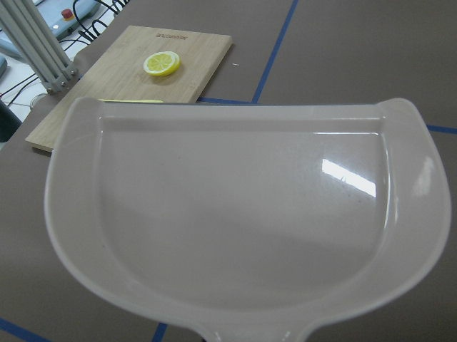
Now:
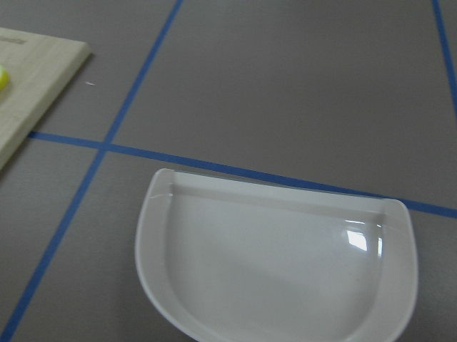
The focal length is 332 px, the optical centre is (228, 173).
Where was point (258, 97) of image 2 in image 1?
[347, 41]
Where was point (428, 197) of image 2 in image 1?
out of view
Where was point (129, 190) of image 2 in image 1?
hidden
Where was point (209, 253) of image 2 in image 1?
hidden
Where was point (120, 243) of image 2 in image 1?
hidden
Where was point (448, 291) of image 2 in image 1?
out of view
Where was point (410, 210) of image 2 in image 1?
out of view
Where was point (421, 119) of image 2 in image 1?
out of view
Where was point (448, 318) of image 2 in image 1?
out of view
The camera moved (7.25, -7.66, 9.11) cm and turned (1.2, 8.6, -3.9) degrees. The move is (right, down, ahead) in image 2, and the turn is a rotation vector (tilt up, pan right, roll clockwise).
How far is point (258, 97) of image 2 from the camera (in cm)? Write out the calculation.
Same point in image 1: (347, 41)
Lens distortion: small
Without the rotation = (347, 41) rotated by (-1.2, -8.6, 3.9) degrees = (301, 61)
Shift in x = 301 - 258 = 43 px
Pixels from centre = 301 - 228 = 73 px
Depth = (focal length · move right - pixels from centre · move ahead) / shift = (332 · 7.25 - 73 · 9.11) / 43 = (2407 - 665.03) / 43 = 1741.97 / 43 = 40.5 cm
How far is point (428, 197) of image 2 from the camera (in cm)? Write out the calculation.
Same point in image 1: out of view, so can't triangulate
Depth by eye ≈ 33.2 cm
